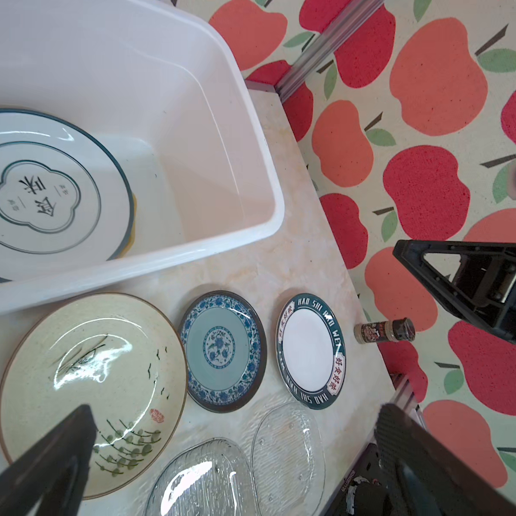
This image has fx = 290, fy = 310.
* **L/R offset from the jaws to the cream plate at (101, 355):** 0.149 meters left
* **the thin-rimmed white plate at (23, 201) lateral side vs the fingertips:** left
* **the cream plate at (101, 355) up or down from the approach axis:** down
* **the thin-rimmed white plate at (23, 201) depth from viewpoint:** 0.293 meters
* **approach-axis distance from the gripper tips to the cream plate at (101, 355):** 0.173 meters
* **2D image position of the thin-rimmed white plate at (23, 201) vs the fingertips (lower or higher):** higher
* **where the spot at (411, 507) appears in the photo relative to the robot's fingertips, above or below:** below
